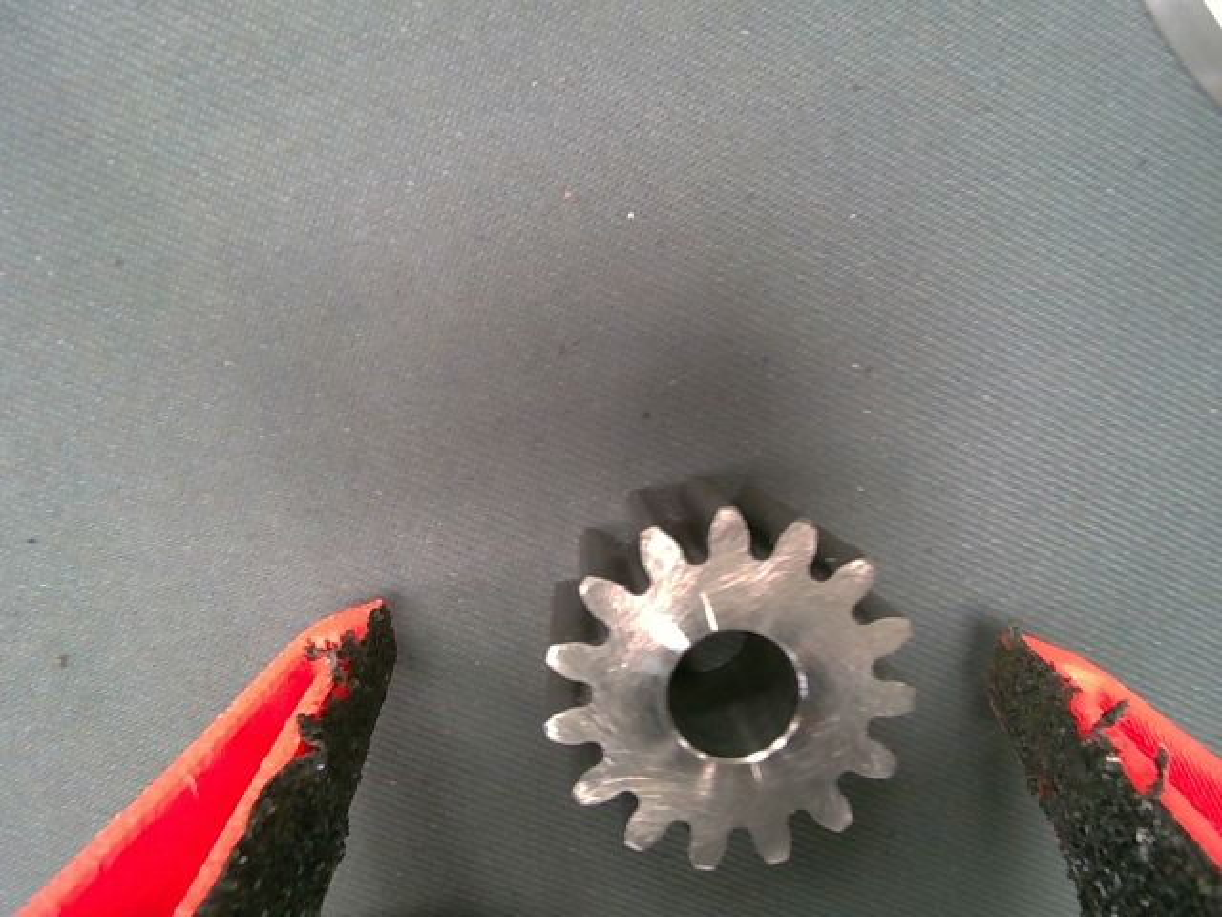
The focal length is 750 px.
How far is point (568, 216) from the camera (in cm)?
9.9
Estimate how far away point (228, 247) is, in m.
0.097
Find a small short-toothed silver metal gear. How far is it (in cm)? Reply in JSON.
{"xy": [770, 597], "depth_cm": 8.2}
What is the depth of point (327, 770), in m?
0.075
